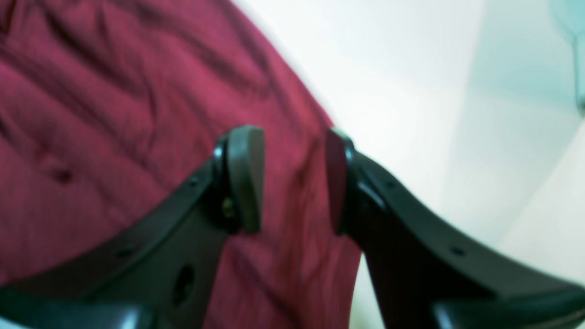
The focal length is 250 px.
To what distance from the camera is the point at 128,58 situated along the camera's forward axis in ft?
0.603

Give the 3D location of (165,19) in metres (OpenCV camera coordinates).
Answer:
(-0.098, -0.111, 0.194)

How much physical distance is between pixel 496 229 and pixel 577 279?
12.3 cm

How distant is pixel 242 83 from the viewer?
20.2 centimetres

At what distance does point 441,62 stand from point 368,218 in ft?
0.786

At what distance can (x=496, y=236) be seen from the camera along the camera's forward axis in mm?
240

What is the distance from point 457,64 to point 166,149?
283mm

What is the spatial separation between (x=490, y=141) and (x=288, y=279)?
0.240m

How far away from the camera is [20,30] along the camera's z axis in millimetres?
170

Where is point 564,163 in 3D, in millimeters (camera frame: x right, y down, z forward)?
(303, -1, 275)

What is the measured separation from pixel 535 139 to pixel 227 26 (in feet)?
1.089

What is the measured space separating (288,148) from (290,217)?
5.3 cm

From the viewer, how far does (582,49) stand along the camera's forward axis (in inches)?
12.13

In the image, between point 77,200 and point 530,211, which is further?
point 530,211

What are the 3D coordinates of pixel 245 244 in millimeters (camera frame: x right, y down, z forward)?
(-32, 55, 173)

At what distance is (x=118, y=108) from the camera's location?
17.9 centimetres

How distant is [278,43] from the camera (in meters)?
0.210

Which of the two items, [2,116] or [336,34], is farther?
[336,34]

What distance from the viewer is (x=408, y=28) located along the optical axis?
0.244 meters

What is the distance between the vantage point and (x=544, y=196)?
0.857 feet

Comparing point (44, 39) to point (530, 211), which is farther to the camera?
point (530, 211)
